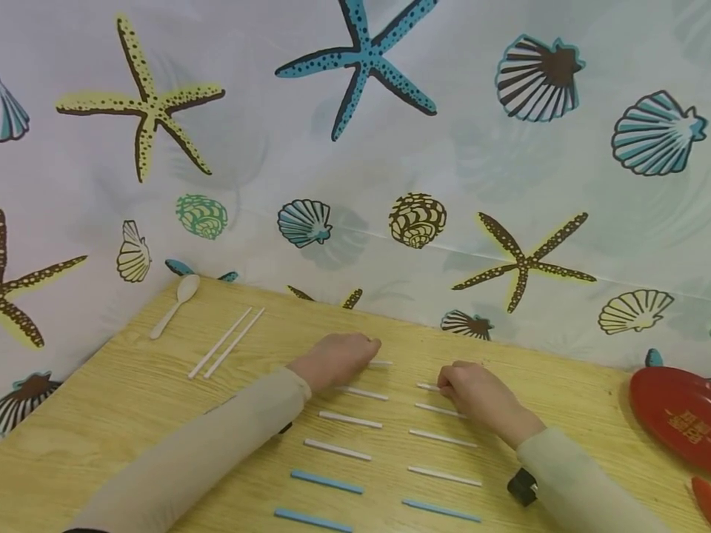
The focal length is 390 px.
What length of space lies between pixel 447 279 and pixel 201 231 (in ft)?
1.40

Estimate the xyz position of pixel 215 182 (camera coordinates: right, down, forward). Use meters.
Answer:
(-0.213, -0.142, 0.605)

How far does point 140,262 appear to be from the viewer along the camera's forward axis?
615mm

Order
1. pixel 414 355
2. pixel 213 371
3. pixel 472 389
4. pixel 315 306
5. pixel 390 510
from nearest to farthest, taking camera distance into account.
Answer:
pixel 390 510, pixel 472 389, pixel 213 371, pixel 414 355, pixel 315 306

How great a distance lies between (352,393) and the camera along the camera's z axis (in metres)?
0.57

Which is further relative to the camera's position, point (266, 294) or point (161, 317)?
point (266, 294)

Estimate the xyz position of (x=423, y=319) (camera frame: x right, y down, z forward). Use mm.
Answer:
(121, 105, 696)

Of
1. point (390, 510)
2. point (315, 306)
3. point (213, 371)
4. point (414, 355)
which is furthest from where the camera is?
point (315, 306)

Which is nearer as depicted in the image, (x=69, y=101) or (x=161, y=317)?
(x=69, y=101)

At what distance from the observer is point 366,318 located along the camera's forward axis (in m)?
0.71

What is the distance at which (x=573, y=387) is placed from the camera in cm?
63.0

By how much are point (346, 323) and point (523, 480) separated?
360 millimetres

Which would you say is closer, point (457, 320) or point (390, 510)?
point (390, 510)

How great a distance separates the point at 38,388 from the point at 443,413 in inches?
21.18

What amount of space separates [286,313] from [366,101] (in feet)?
1.33

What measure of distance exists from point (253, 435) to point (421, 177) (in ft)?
1.30

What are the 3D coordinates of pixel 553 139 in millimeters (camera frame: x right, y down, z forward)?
(240, -170, 468)

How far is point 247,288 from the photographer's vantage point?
0.73m

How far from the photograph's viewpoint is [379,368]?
0.61 m

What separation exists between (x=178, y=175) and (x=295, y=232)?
198 millimetres

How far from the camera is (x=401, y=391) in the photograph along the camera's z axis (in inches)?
22.87

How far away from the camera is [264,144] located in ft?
1.81

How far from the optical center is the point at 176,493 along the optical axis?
0.33m
